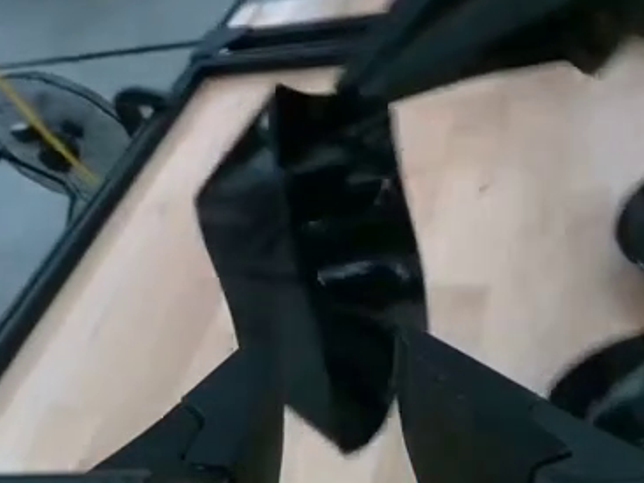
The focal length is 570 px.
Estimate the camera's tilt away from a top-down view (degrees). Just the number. 45
